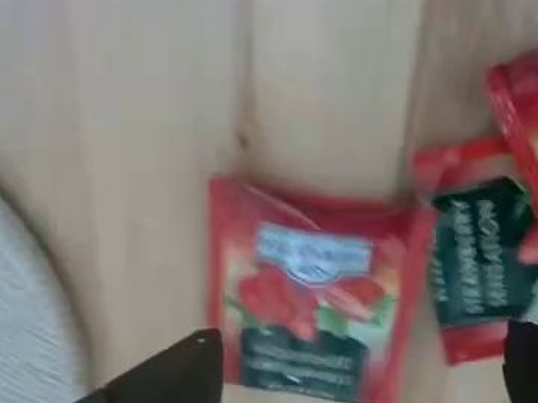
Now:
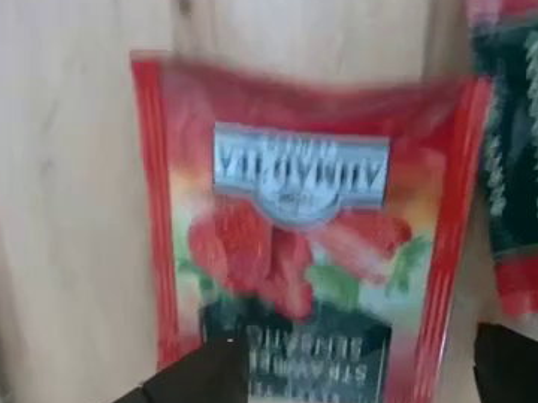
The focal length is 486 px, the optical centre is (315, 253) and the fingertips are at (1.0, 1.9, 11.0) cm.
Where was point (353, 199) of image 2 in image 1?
[348, 271]
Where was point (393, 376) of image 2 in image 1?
[367, 379]
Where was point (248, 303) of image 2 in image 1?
[273, 329]
